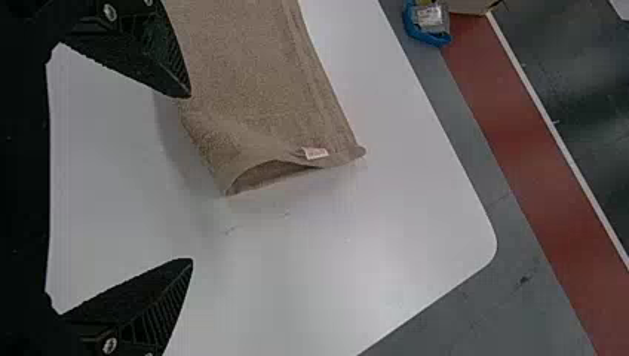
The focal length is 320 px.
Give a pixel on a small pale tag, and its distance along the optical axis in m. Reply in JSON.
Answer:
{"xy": [315, 153], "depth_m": 0.318}

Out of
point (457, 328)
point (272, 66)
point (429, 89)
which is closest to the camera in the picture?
point (272, 66)

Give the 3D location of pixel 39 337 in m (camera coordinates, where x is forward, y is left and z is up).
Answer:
(0.094, 0.082, -0.047)

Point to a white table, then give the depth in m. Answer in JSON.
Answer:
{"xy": [401, 223], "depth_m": 0.352}

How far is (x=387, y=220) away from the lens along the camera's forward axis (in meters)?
0.345

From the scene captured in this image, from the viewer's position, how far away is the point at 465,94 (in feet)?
6.646

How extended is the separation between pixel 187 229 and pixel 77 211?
0.074 meters

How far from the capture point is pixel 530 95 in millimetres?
2459

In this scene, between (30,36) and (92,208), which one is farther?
(92,208)

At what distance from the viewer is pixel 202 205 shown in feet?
0.865

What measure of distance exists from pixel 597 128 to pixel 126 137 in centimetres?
371.8

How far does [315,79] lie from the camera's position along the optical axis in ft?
1.183

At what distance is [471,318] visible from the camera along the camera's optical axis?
140.1cm

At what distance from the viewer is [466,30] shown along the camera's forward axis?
2.351m

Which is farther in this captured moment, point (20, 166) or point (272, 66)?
point (272, 66)

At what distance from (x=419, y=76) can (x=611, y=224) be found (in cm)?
186.5

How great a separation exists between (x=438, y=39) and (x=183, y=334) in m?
2.168

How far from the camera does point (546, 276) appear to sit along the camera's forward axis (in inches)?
68.95

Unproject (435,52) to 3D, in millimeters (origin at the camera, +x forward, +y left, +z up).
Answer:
(2036, -737, 788)
